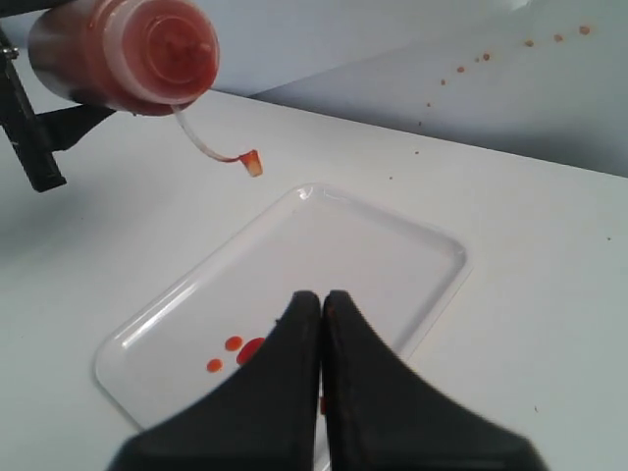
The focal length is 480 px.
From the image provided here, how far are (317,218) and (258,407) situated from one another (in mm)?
407

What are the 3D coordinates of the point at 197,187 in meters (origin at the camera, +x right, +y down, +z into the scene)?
(-0.130, -0.031, 0.540)

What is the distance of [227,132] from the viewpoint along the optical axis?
627 millimetres

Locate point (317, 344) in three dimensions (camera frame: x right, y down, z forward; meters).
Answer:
(0.001, 0.025, 0.095)

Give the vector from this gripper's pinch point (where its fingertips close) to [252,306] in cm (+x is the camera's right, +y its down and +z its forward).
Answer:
(-5.2, 4.1, 27.7)

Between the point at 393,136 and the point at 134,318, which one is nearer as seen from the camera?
the point at 134,318

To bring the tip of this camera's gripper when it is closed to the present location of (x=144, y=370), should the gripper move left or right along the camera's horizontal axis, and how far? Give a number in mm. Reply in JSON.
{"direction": "left", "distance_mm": 127}

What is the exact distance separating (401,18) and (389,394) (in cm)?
46.5

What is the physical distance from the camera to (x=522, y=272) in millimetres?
393

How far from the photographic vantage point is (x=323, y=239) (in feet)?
1.47

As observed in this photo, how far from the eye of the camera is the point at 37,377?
1.219 ft

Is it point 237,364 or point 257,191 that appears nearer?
point 237,364

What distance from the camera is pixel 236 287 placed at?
416 millimetres

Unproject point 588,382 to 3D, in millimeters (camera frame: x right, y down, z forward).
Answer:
(178, 108, 317)

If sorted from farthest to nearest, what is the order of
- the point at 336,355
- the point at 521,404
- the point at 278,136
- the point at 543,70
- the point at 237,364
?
the point at 278,136
the point at 543,70
the point at 237,364
the point at 521,404
the point at 336,355

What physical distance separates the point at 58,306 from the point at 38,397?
0.09 m

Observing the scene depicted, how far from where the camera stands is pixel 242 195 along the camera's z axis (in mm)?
519

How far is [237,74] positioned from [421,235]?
0.37m

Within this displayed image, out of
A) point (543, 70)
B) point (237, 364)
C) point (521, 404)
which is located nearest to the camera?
point (521, 404)

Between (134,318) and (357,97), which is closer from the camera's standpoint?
(134,318)

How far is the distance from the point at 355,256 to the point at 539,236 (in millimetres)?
159

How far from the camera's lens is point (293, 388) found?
0.238 ft

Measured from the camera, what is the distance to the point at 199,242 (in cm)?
46.7

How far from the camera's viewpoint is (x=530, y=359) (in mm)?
334

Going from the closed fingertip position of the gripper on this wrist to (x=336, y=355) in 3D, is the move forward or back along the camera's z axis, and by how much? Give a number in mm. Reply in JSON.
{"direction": "back", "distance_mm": 34}

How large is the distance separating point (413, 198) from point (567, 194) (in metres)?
0.14

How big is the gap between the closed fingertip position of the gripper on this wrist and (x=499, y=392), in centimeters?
24.7
